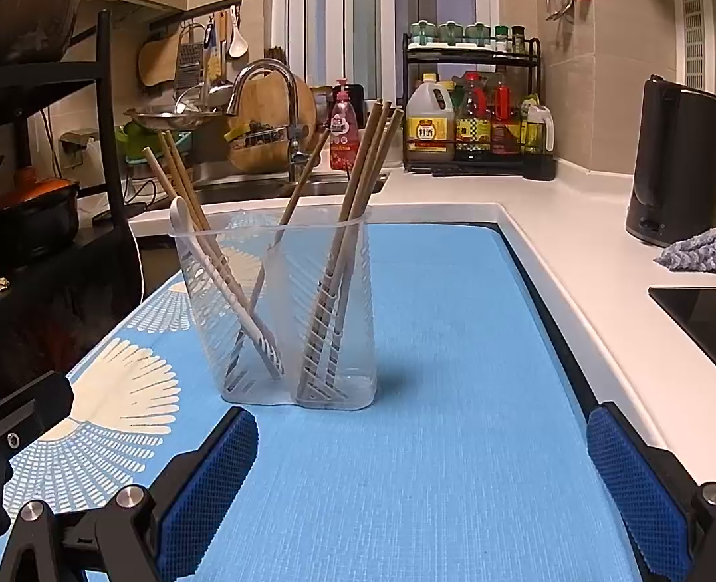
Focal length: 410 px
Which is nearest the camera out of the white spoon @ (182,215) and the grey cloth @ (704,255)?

The white spoon is closer.

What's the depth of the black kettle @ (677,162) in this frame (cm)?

Around 41 centimeters.

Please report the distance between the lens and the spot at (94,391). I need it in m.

Estimated at 0.34 meters.

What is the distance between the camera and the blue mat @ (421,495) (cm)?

Estimated at 24 centimeters.

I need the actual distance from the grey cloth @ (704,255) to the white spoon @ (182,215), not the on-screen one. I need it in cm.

Around 58 centimeters.

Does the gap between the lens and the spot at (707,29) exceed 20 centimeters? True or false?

true

